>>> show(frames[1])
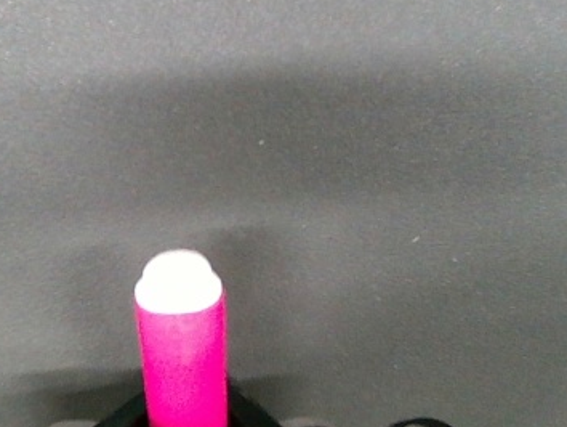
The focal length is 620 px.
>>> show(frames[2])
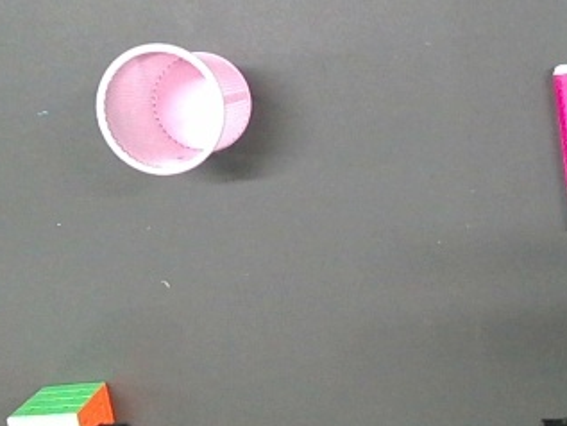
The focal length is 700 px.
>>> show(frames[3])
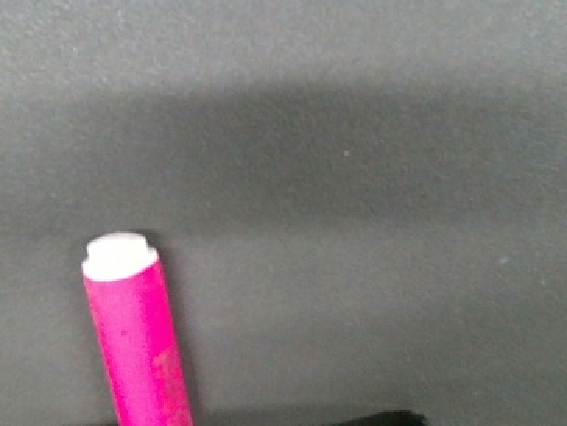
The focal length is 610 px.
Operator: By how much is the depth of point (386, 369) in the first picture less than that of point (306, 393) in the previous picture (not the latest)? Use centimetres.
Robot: 46.1
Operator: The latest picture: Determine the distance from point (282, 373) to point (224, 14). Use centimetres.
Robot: 7.5
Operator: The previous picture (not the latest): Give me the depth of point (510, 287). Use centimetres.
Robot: 56.0
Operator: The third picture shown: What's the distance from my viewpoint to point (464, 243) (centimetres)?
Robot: 12.8
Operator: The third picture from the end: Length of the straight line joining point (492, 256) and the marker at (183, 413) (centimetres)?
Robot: 7.9
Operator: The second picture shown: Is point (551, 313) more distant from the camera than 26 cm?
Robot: yes
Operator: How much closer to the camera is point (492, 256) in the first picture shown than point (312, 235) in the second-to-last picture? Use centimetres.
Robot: 43.6
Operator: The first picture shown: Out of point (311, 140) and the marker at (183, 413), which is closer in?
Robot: marker at (183, 413)
